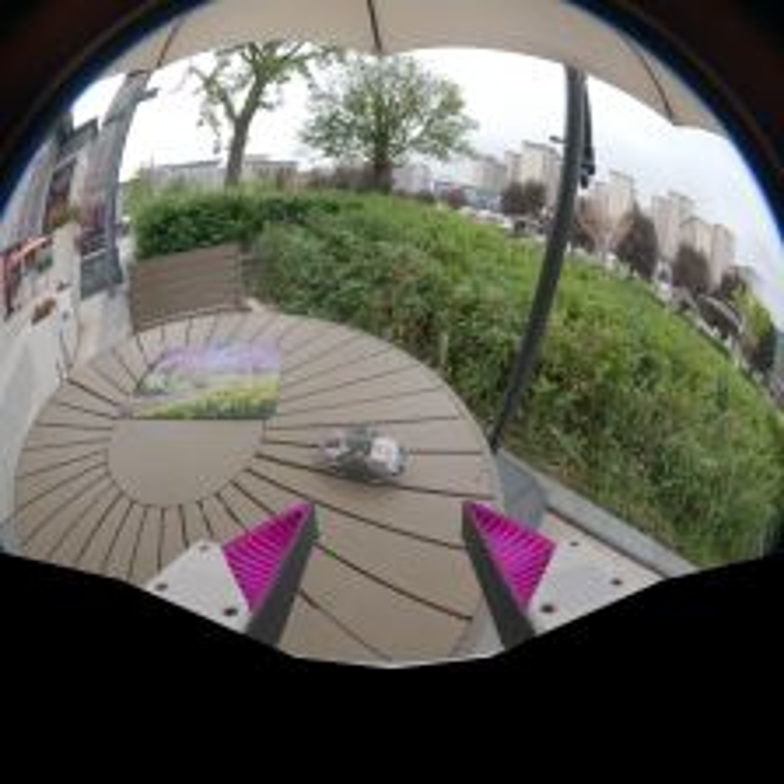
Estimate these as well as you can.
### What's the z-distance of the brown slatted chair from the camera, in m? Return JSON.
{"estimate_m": 0.954}

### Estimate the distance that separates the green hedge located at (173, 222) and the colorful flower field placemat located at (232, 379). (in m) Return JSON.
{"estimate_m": 3.382}

